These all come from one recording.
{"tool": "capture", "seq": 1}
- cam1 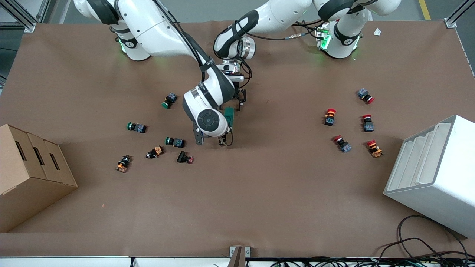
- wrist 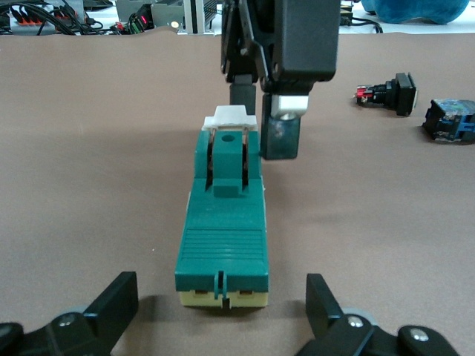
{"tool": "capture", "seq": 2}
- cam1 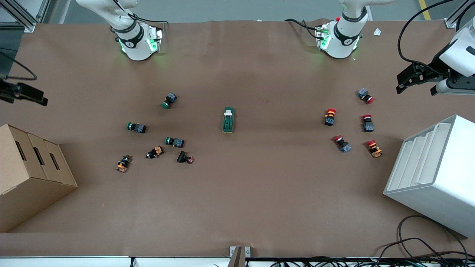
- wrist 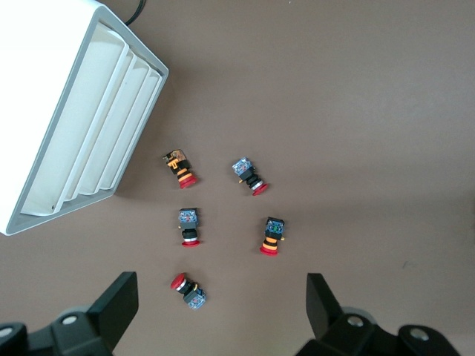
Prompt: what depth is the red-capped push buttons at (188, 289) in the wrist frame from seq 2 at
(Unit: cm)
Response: 62.3 centimetres

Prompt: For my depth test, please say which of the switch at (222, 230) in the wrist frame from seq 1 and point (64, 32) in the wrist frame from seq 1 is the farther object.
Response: point (64, 32) in the wrist frame from seq 1

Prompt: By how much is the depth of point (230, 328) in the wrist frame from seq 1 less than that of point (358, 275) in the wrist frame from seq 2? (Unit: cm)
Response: 49.2 centimetres

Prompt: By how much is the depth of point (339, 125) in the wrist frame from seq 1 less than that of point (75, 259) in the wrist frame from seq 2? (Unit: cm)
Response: 32.5 centimetres

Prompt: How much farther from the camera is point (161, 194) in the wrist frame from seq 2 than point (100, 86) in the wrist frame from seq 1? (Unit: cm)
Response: 22.5 centimetres

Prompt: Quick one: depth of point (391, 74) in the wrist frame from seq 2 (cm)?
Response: 57.9 centimetres

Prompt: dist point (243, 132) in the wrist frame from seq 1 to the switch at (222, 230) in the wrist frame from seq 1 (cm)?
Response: 7.7 centimetres

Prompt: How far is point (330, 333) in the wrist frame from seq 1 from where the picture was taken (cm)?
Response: 9.9 centimetres

